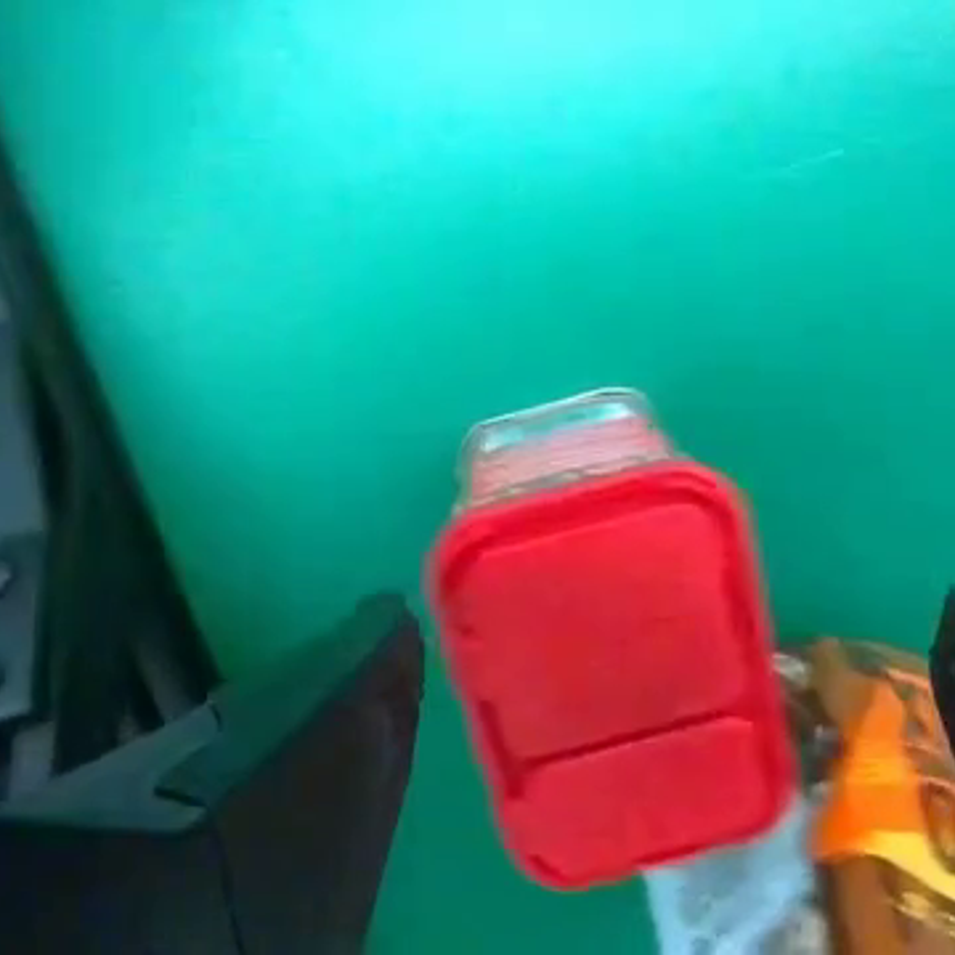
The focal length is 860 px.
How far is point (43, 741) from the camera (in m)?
0.143
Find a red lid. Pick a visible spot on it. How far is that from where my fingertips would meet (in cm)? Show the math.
Where the fingertips would meet: at (677, 635), depth ≈ 11.0 cm
Red lid: at (598, 592), depth ≈ 12.6 cm
Ahead = object depth − fingertip depth = 12.6 − 11.0 = 1.6 cm
Right of the fingertips ≈ -1.0 cm
Down from the fingertips ≈ -0.3 cm
Straight-line distance = √(ahead² + right² + down²) = √(1.6² + (-1.0)² + (-0.3)²) = 1.9 cm
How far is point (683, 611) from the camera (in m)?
0.128
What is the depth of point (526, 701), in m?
0.130
